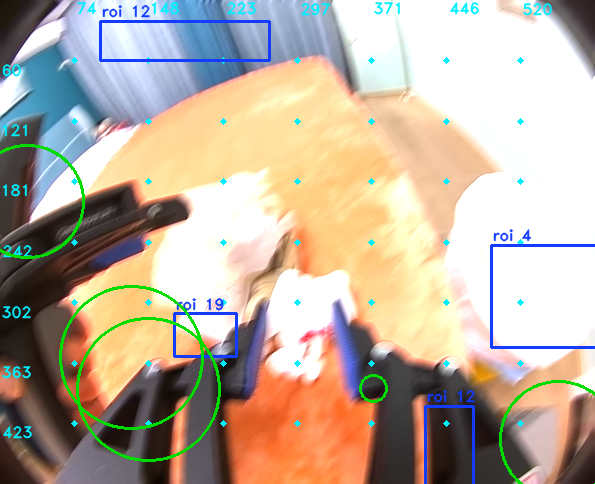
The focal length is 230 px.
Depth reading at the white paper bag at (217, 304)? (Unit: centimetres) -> Around 23.1 cm
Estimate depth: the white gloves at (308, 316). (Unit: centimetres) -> Around 18.3 cm
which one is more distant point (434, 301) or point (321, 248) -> Point (321, 248)
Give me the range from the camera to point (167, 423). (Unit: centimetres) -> Around 5.2 cm
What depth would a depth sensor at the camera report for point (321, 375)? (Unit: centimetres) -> Around 18.2 cm
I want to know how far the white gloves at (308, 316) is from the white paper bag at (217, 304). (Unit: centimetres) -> Around 10.5 cm
